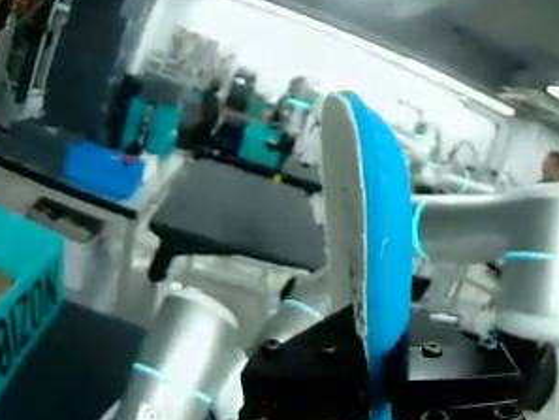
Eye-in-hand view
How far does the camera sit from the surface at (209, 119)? 583 cm
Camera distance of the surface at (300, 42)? 590 cm
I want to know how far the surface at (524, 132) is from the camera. 571 cm
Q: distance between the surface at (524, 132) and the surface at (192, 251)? 633 cm
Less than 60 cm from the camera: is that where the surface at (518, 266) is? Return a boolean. True
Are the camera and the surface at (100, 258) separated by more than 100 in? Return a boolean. False
